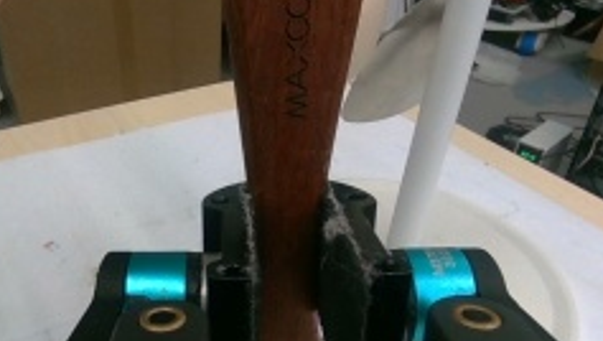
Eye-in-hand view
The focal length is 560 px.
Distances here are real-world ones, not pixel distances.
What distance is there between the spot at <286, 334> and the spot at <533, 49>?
Around 287.6cm, point to point.
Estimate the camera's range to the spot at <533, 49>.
271.4cm, roughly.
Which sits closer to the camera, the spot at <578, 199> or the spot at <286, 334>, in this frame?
I'd say the spot at <286, 334>.
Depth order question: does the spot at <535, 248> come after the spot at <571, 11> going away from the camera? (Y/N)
N.
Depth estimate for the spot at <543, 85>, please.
About 248.0cm from the camera.
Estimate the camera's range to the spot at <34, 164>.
Estimated at 43.9cm.
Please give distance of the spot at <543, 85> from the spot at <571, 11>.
Roughly 65.5cm.
